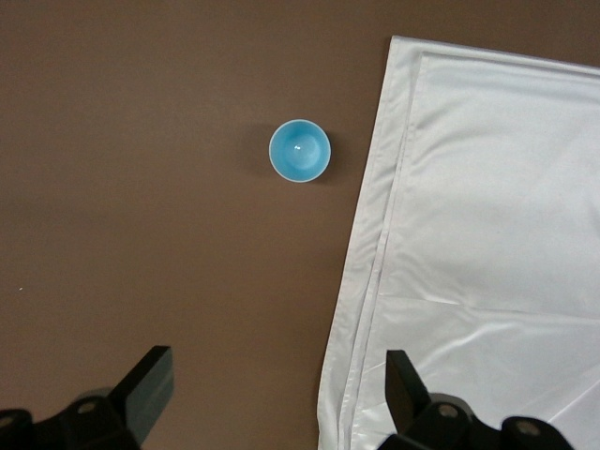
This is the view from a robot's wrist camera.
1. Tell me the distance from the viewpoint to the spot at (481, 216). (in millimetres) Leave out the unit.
535
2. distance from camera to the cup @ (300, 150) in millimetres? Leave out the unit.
527
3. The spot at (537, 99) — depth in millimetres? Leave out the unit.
499
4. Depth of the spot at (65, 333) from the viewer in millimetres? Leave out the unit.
601
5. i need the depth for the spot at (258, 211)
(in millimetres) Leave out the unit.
550
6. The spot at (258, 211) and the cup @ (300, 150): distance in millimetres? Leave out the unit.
110
